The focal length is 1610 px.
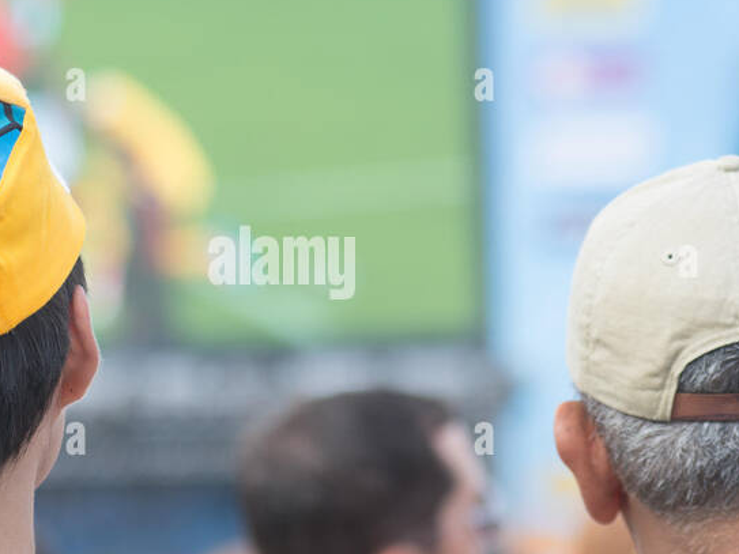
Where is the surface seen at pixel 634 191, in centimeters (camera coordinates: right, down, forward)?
(27, -9, 168)

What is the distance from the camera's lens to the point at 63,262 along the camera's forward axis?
4.86ft

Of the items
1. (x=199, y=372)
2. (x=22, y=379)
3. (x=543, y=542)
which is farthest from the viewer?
(x=199, y=372)

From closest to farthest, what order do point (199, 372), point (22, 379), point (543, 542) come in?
point (22, 379)
point (543, 542)
point (199, 372)

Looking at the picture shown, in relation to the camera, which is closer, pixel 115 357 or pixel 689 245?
pixel 689 245

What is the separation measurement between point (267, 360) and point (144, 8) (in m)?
3.07

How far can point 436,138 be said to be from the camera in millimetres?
13207

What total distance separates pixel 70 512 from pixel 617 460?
11279mm

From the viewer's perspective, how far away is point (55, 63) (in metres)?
13.2

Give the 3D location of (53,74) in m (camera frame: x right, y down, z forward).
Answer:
(-2.60, -1.67, 13.21)

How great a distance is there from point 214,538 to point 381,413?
1031cm

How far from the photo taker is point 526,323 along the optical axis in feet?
43.2

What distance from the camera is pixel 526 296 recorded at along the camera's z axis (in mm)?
13247

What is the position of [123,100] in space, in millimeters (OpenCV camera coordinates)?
(-2000, -1437, 13055)

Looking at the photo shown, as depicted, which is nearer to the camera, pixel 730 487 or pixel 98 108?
pixel 730 487

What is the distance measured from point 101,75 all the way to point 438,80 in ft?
9.04

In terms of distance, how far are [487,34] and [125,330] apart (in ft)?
12.9

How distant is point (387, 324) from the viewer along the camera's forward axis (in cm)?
1303

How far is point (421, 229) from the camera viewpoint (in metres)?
13.1

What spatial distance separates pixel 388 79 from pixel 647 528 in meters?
11.8

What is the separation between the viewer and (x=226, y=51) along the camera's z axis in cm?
1315

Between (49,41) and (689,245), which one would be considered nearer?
(689,245)

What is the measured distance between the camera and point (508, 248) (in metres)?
13.3
